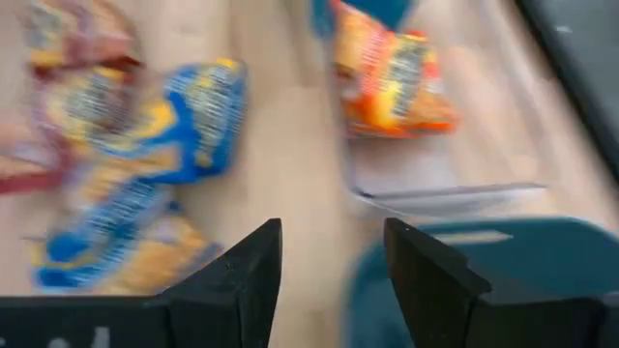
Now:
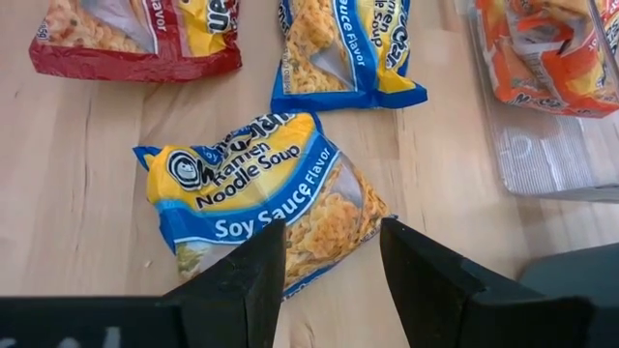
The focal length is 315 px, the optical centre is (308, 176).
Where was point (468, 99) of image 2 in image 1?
[320, 141]
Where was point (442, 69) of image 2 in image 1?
[297, 121]
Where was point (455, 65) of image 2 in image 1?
[310, 114]
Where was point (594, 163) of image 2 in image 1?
[460, 175]
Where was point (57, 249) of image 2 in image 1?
out of view
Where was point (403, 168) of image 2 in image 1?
[249, 211]
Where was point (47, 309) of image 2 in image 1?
on the gripper
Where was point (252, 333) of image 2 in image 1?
on the gripper
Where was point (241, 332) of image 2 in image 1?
on the gripper
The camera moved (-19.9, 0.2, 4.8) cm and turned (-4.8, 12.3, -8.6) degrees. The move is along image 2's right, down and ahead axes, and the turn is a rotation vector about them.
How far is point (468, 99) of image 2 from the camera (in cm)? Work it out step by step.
Same point in image 1: (320, 141)
Lens distortion: small
Without the rotation = (320, 141) rotated by (4.8, -12.3, 8.6) degrees = (259, 110)
Parallax in x = 259 - 468 = -209 px
Pixels from centre = 259 - 308 = -49 px
Depth = (focal length × move right - pixels from centre × move ahead) / parallax = (315 × (-19.9) - (-49) × 4.8) / (-209) = (-6268.5 - (-235.2)) / (-209) = -6033.3 / (-209) = 28.9 cm
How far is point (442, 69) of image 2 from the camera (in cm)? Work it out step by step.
Same point in image 1: (297, 121)
Lens distortion: small
Without the rotation = (297, 121) rotated by (4.8, -12.3, 8.6) degrees = (238, 85)
Parallax in x = 238 - 442 = -204 px
Pixels from centre = 238 - 308 = -70 px
Depth = (focal length × move right - pixels from centre × move ahead) / parallax = (315 × (-19.9) - (-70) × 4.8) / (-204) = (-6268.5 - (-336)) / (-204) = -5932.5 / (-204) = 29.1 cm
